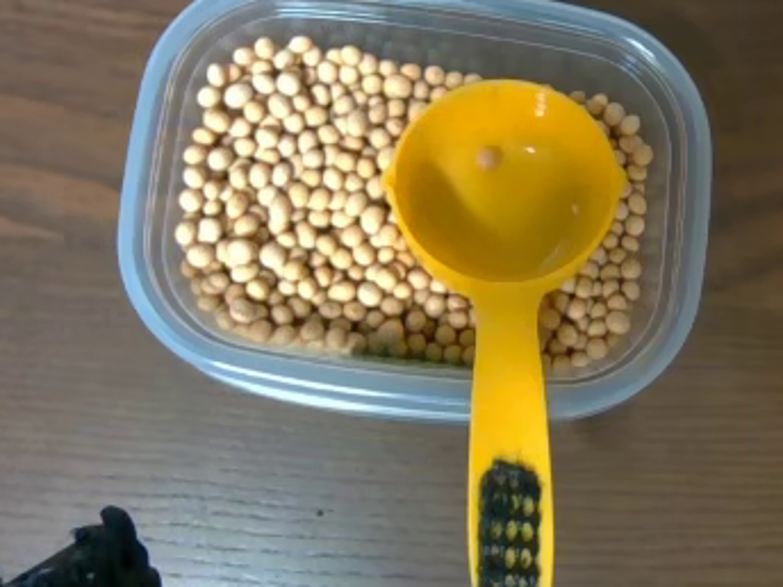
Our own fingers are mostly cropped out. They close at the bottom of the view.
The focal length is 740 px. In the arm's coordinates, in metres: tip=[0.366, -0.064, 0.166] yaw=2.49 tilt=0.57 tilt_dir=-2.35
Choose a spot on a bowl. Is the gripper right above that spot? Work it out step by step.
Bowl: pixel (497, 35)
Spot straight below the gripper: (462, 481)
Offset right in the image ≈ 0.009 m
Offset up in the image ≈ 0.130 m
Image right, in the arm's axes = (cos(yaw), sin(yaw)) = (cos(2.49), sin(2.49)) = (-0.795, 0.606)
Image up, in the arm's axes = (-sin(yaw), cos(yaw)) = (-0.606, -0.795)
Move = offset right * image right + offset up * image up = 0.009 * (-0.795, 0.606) + 0.130 * (-0.606, -0.795) = (-0.086, -0.098) m
Target = tip + move = (0.366, -0.064) + (-0.086, -0.098) = (0.280, -0.162) m
Distance to move = sqrt((-0.086)^2 + (-0.098)^2) = 0.130 m
Lined up (within 0.02 m)? 0.130 >= 0.02, so no
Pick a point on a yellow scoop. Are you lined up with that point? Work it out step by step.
Yellow scoop: pixel (504, 178)
Spot straight below the gripper: (462, 481)
Offset right in the image ≈ 0.013 m
Offset up in the image ≈ 0.090 m
Image right, in the arm's axes = (cos(yaw), sin(yaw)) = (cos(2.49), sin(2.49)) = (-0.795, 0.606)
Image up, in the arm's axes = (-sin(yaw), cos(yaw)) = (-0.606, -0.795)
Move = offset right * image right + offset up * image up = 0.013 * (-0.795, 0.606) + 0.090 * (-0.606, -0.795) = (-0.065, -0.064) m
Target = tip + move = (0.366, -0.064) + (-0.065, -0.064) = (0.301, -0.128) m
Distance to move = sqrt((-0.065)^2 + (-0.064)^2) = 0.091 m
Lined up (within 0.02 m)? 0.091 >= 0.02, so no
